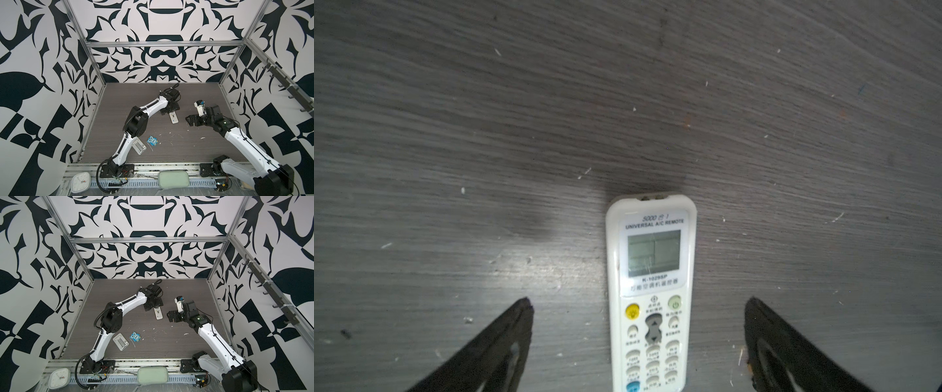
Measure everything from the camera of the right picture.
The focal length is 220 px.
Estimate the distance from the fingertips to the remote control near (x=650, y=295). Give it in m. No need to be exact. 0.03 m
